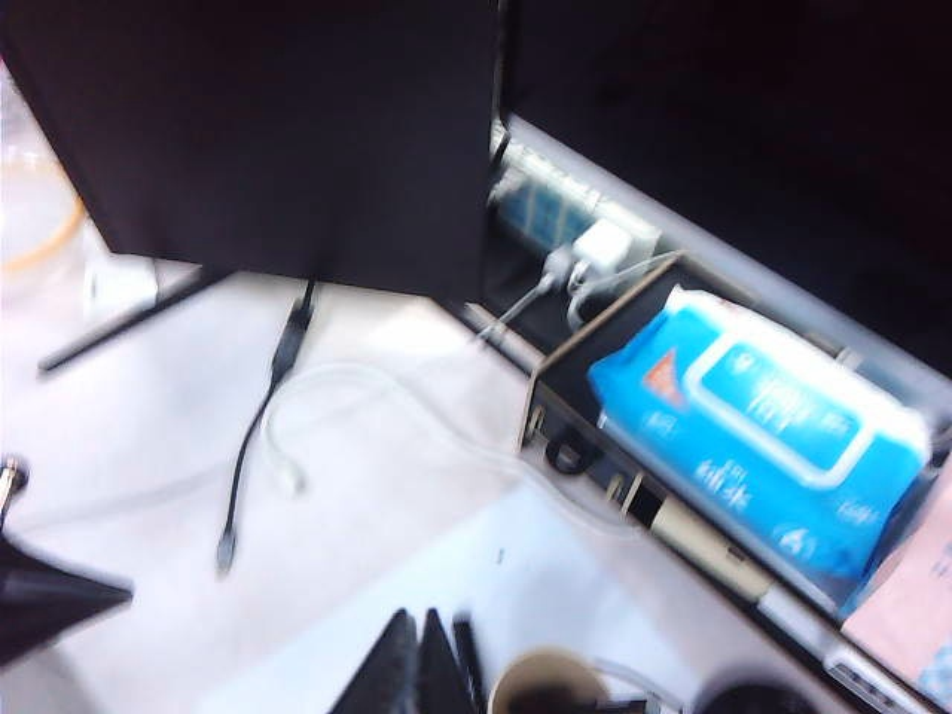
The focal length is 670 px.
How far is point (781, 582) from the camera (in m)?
0.439
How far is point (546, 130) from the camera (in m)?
0.461
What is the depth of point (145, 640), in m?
0.496
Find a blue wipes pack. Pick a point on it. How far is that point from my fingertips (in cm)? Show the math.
Where the fingertips would meet: at (421, 618), depth ≈ 9.6 cm
Blue wipes pack: at (798, 449), depth ≈ 43.4 cm
Forward = object depth - fingertip depth = 43.4 - 9.6 = 33.8 cm
Right of the fingertips ≈ 20.9 cm
Down from the fingertips ≈ 2.4 cm
Total distance = sqrt(forward^2 + right^2 + down^2) = sqrt(33.8^2 + 20.9^2 + 2.4^2) = 39.8 cm
